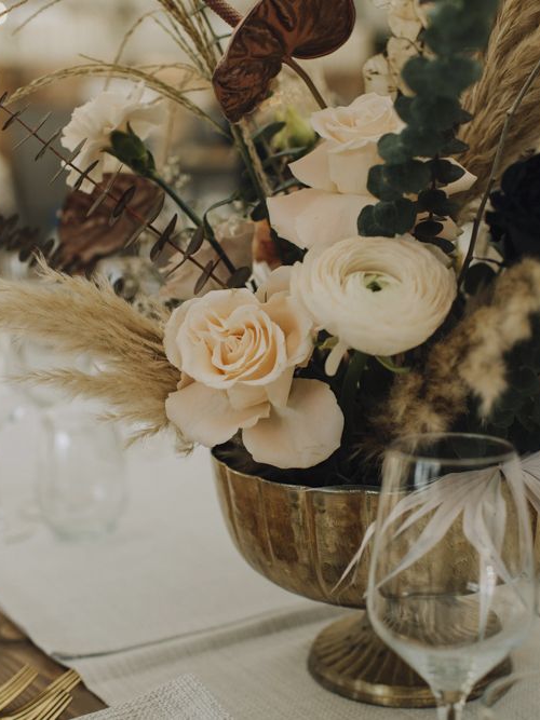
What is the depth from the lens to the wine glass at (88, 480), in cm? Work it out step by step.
Opposite edges: (81, 405), (81, 539)
True size parallel to the image plane ≈ 15.1 cm
Apparent size = 539 - 405 = 134 px
Focal length ≈ 920 px
Distance from the camera = focal length * true size / apparent size = 920 * 15.1 / 134 = 103.7 cm
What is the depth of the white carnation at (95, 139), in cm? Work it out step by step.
Opposite edges: (141, 87), (72, 187)
True size parallel to the image plane ≈ 9.7 cm
Apparent size = sqrt((141 - 72)^2 + (187 - 87)^2) = 121 px
Distance from the camera = focal length * true size / apparent size = 920 * 9.7 / 121 = 73.8 cm
